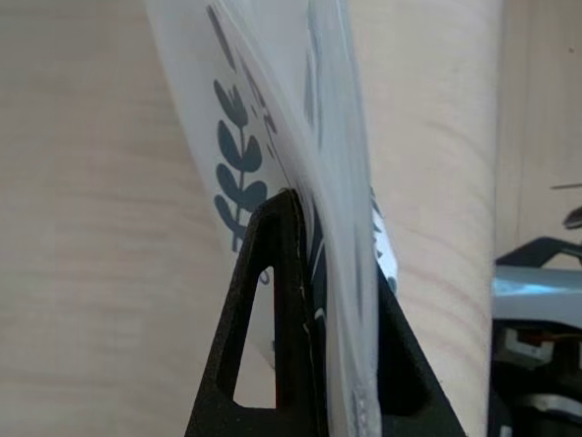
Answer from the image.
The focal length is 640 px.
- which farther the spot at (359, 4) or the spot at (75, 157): spot at (359, 4)
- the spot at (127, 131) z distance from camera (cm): 25.6
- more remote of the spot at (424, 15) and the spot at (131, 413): spot at (424, 15)
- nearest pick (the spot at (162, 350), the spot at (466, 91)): spot at (162, 350)
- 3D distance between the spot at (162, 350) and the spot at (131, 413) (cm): 2.3
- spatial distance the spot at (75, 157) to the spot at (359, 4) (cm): 15.2
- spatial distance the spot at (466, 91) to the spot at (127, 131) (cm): 14.9
